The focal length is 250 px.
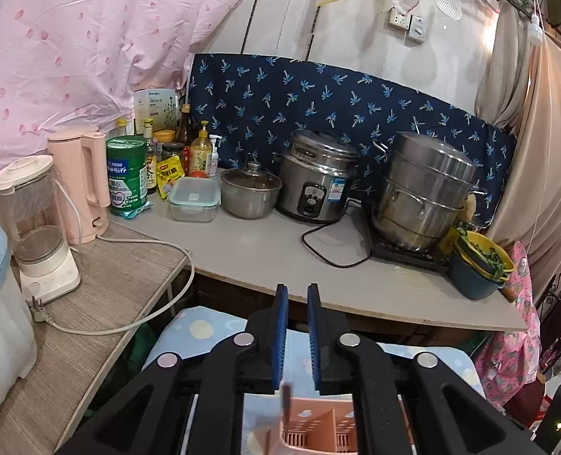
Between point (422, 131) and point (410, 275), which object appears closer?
point (410, 275)

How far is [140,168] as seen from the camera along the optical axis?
22.94 inches

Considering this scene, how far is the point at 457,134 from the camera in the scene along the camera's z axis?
2.591 feet

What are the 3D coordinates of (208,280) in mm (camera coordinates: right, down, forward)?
(-169, 123, 561)

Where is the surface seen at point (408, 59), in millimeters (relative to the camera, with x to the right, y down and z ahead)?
(527, -717, 786)

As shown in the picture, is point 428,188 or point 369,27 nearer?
point 428,188

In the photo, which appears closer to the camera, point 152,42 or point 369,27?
point 152,42

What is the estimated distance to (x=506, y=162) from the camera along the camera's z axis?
2.387 feet

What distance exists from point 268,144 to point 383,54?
2.107 feet

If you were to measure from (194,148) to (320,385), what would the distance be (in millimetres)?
891

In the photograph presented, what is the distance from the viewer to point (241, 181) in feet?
2.322

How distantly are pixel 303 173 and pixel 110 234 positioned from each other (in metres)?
0.551

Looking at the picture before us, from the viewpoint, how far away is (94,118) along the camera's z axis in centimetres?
51.6

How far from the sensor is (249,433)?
272 millimetres

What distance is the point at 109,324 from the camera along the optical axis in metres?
0.313

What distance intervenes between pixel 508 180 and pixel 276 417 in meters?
1.155

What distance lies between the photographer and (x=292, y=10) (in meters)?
0.770

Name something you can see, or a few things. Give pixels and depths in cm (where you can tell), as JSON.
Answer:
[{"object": "pink kettle", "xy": [81, 185]}, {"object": "blender", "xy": [40, 221]}, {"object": "side shelf", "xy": [92, 287], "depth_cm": 36.0}]
